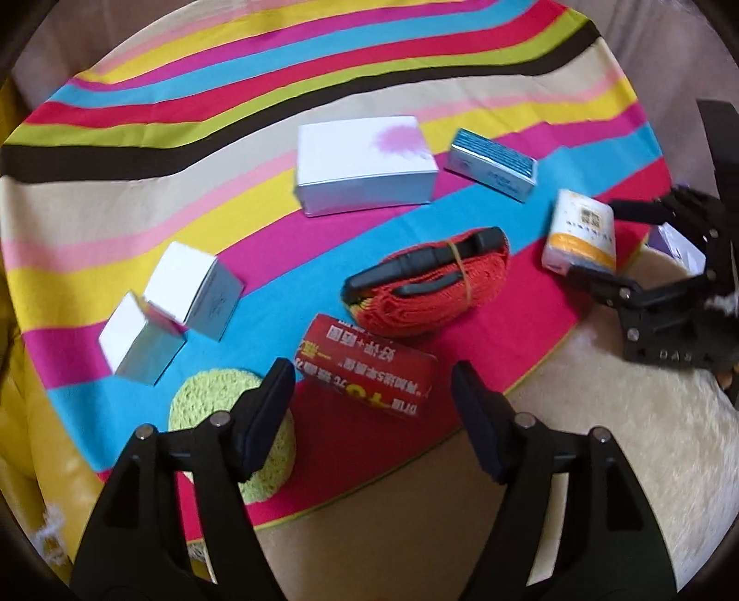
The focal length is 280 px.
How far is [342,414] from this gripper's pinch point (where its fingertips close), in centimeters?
3.7

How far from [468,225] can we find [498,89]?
0.843 ft

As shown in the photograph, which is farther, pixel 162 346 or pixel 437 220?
pixel 437 220

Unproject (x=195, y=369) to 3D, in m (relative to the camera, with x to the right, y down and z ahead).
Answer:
(-0.111, 0.050, 0.148)

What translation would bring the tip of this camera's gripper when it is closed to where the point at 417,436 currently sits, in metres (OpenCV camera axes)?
(0.024, 0.043, 0.005)

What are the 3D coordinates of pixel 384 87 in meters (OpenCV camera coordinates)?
(0.014, -0.231, 0.266)

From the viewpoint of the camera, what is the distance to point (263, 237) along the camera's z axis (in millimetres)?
184

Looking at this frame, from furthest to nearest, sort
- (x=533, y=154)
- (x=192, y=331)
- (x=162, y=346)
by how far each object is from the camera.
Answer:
1. (x=533, y=154)
2. (x=192, y=331)
3. (x=162, y=346)

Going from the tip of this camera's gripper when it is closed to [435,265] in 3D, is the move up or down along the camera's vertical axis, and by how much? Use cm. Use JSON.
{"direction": "up", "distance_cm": 4.5}

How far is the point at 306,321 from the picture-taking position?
0.161 m

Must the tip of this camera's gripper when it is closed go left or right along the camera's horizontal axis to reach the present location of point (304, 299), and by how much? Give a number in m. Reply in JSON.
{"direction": "left", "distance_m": 0.041}

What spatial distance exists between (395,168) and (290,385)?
0.134 metres

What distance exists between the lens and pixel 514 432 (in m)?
0.069

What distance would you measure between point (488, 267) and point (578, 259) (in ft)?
0.269

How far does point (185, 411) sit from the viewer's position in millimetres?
123

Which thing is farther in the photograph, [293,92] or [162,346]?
[293,92]

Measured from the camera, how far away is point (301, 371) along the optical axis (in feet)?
0.370

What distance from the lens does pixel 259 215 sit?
7.52 inches

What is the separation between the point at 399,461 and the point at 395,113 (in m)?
0.286

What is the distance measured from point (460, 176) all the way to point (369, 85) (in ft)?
0.578

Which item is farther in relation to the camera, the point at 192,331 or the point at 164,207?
the point at 164,207

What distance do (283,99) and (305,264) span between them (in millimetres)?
226

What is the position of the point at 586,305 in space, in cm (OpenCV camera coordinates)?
(15.3, 1.1, 16.2)

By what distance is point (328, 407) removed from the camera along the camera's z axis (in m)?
0.142

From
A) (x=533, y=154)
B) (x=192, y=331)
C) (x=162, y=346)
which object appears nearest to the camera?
(x=162, y=346)

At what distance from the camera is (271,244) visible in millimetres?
181

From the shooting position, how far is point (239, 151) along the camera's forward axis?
0.730 feet
